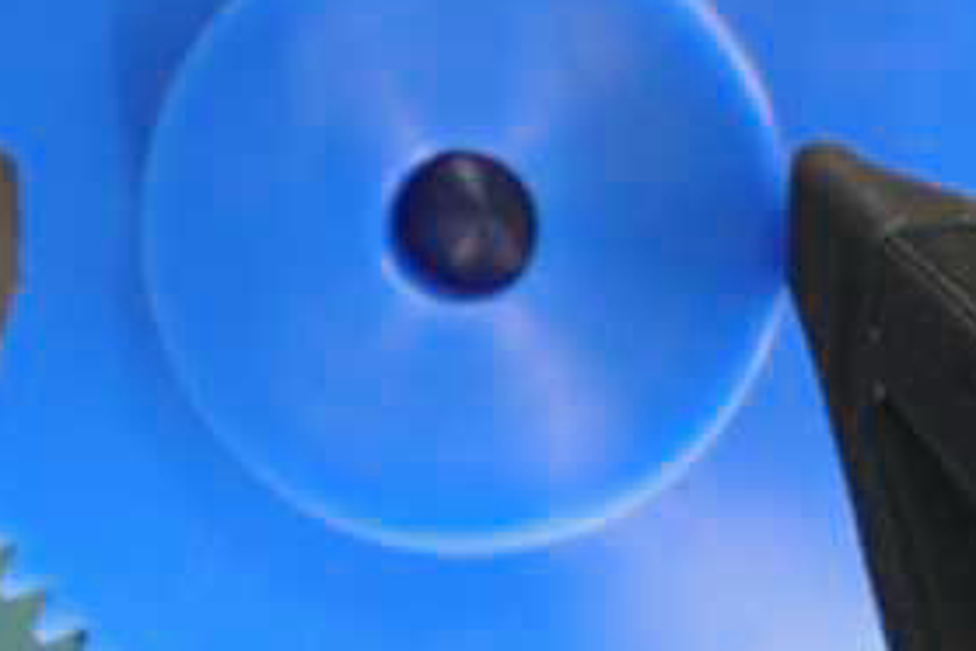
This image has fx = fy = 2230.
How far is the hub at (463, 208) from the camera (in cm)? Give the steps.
Real span ≈ 1.1 cm
Edges: (463, 152), (463, 299)
Apparent span = 299 − 152 = 147 px
Distance = focal length × real span ÷ apparent span = 2230 × 1.1 ÷ 147 = 16.7 cm
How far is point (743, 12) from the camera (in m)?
0.172
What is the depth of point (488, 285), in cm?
16.7
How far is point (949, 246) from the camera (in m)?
0.137
